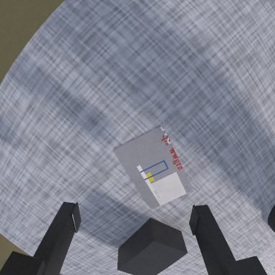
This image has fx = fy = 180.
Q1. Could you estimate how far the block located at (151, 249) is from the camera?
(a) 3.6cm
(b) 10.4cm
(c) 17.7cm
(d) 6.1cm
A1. c

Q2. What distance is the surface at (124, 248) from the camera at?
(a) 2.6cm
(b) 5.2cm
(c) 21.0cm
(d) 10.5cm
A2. c

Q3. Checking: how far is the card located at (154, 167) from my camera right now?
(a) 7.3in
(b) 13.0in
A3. a

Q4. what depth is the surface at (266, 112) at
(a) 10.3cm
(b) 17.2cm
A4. b

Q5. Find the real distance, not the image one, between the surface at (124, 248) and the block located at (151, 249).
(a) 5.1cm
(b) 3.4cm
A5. a

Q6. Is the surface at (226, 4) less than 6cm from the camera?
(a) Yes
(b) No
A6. b

